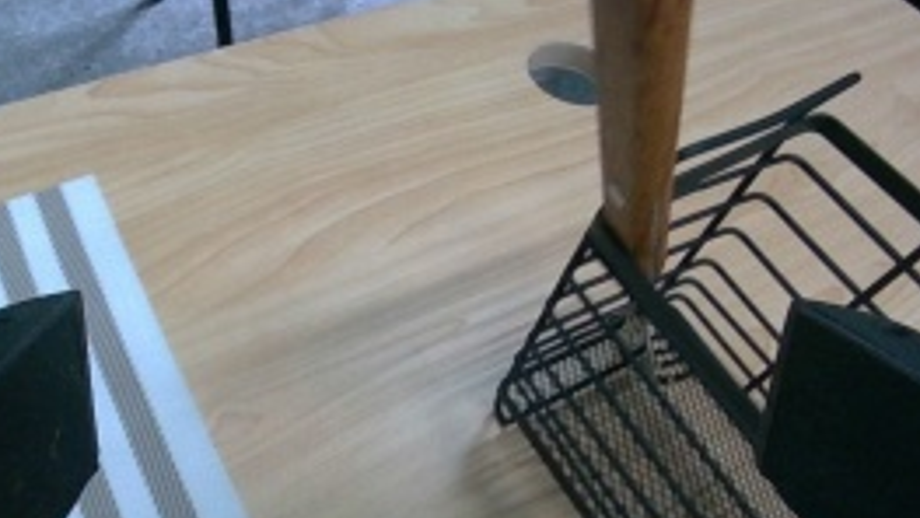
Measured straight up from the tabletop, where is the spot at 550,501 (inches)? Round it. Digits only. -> 0
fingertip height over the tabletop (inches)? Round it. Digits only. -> 6
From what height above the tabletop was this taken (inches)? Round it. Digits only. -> 10
